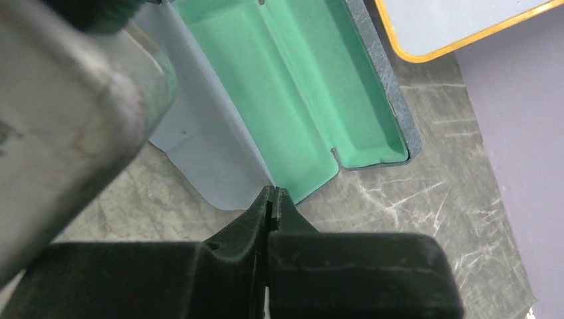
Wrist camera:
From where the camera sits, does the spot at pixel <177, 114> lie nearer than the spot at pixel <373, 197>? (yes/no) Yes.
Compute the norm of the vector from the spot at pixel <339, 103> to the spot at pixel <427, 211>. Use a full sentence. The spot at pixel <339, 103> and the spot at pixel <427, 211> are 174 mm apart.
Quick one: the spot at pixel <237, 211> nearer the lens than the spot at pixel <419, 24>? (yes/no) Yes.
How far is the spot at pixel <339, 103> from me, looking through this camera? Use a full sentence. Measured from the camera, the spot at pixel <339, 103> is 221 mm away.
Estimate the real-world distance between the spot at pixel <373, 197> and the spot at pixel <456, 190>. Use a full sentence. Taking depth into account, the spot at pixel <373, 197> and the spot at pixel <456, 190> are 137 mm apart.
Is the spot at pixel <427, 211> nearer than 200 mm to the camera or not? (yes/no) No.
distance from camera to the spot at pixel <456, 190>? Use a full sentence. The distance from the camera to the spot at pixel <456, 190> is 339 mm.
